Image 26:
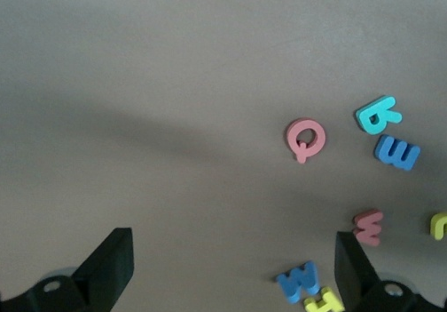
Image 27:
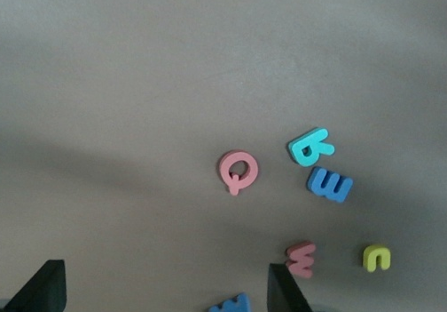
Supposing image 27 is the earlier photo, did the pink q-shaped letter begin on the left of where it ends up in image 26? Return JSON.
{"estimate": "yes"}
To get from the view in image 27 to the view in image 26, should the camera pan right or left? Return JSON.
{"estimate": "left"}
